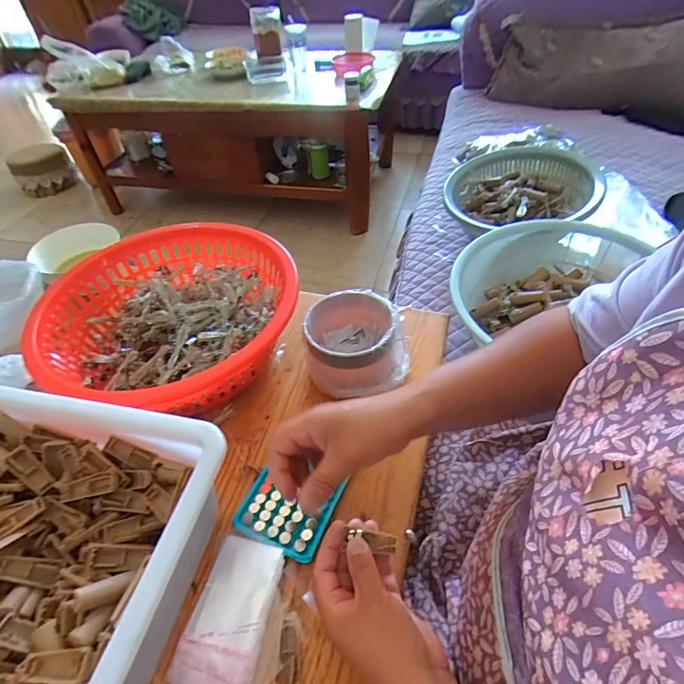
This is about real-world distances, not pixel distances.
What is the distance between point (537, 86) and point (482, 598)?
4.757 ft

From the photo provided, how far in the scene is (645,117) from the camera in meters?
1.170

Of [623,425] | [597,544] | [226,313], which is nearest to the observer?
[597,544]

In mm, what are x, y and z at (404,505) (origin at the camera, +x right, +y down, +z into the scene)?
(72, 188, 477)

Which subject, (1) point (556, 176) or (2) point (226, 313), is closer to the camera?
(2) point (226, 313)

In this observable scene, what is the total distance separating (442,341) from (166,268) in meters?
0.430

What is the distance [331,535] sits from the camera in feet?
1.236

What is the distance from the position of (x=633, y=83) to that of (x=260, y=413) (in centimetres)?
137.8

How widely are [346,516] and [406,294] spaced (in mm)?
489

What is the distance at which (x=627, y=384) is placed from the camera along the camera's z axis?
243 mm

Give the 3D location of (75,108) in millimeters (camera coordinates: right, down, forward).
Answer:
(-991, -869, 1540)

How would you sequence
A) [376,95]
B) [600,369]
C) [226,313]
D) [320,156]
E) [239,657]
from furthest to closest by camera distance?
[320,156], [376,95], [226,313], [239,657], [600,369]

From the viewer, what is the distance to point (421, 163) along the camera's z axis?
82.62 inches

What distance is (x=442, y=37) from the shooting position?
1.824 metres

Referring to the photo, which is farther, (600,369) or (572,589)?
(600,369)

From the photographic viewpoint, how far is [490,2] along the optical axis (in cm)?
127.9

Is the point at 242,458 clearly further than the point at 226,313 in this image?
No

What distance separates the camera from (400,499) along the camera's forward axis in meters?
0.479

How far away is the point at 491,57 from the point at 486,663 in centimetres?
159.8

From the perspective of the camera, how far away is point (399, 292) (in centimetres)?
84.4

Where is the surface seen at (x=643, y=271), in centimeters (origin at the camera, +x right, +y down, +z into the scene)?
(23.4, -5.5, 32.1)

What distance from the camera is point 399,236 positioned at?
1.757 m

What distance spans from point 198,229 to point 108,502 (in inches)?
15.42
